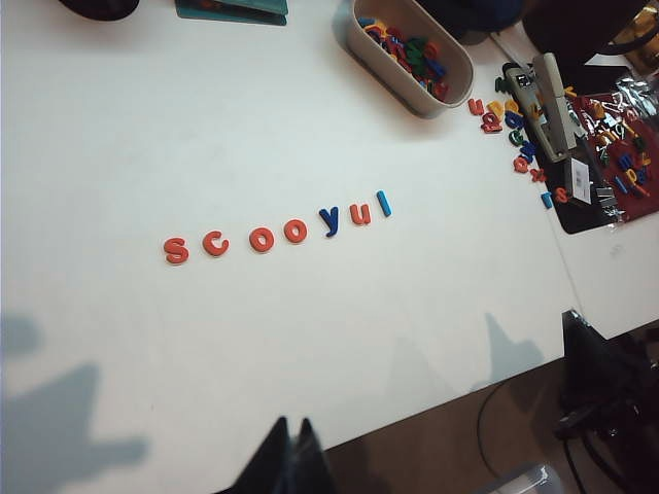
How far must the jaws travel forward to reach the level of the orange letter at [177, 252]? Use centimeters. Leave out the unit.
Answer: 31.4
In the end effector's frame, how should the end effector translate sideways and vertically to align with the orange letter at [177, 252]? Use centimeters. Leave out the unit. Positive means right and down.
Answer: -14.4, 13.6
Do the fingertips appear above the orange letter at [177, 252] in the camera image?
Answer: no
